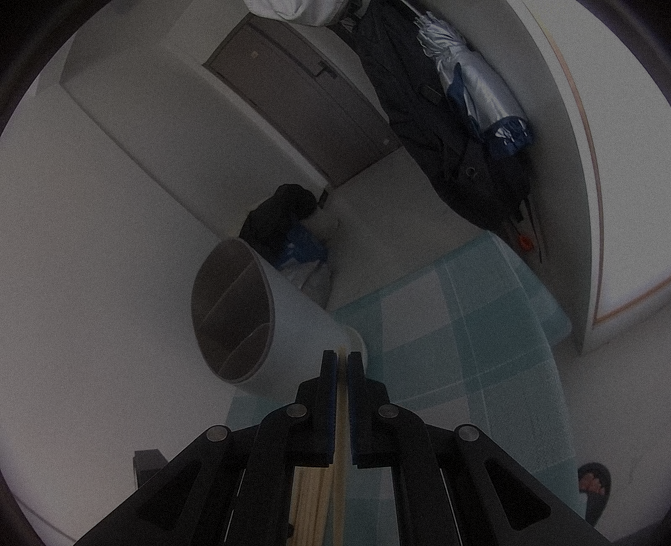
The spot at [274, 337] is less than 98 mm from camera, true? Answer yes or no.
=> No.
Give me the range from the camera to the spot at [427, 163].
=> 367 mm.
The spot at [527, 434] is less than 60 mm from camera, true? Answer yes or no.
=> No.
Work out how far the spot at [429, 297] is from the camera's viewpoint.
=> 248 mm.
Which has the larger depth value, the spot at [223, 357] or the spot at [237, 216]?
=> The spot at [237, 216].
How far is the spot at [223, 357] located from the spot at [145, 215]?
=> 1203 mm.
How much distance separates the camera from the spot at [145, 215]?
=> 957 mm.
